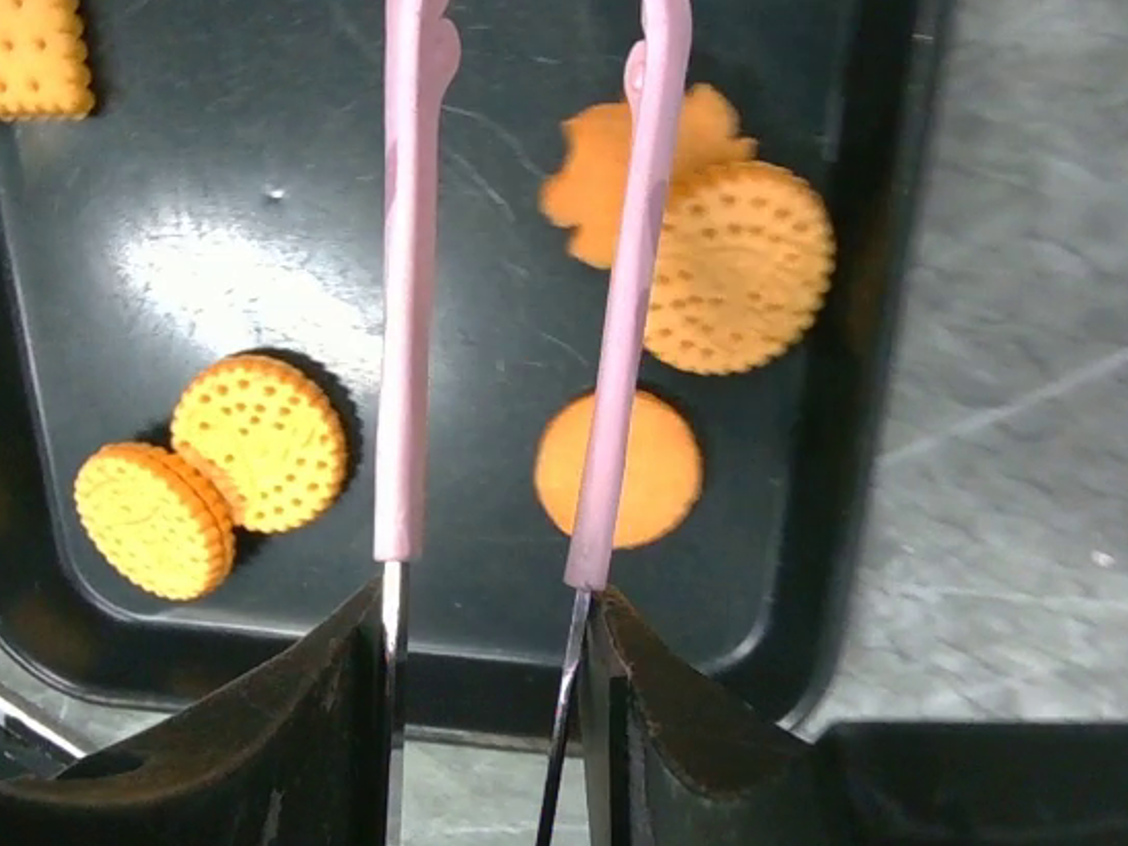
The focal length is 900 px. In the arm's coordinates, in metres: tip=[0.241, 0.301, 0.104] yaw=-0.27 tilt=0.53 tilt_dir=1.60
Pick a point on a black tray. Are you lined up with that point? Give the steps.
Black tray: pixel (145, 239)
Where the gripper would land: (565, 443)
Error right in the image ≈ -0.111 m
Error up in the image ≈ 0.049 m
Image right, in the arm's axes = (cos(yaw), sin(yaw)) = (cos(-0.27), sin(-0.27)) = (0.964, -0.267)
Image up, in the arm's axes = (-sin(yaw), cos(yaw)) = (0.267, 0.964)
Move = error right × image right + error up × image up = -0.111 × (0.964, -0.267) + 0.049 × (0.267, 0.964) = (-0.094, 0.077) m
Target = tip + move = (0.241, 0.301) + (-0.094, 0.077) = (0.147, 0.378) m
Length of the move = √((-0.094)² + 0.077²) = 0.122 m
Lined up (within 0.02 m)? 0.122 ≥ 0.02, so no
